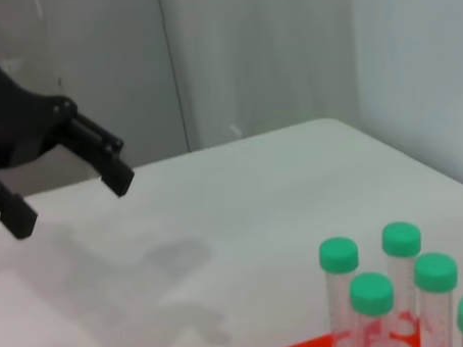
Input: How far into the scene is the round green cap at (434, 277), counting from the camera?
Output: 37.3 cm.
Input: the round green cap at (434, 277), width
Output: 2.5 cm.
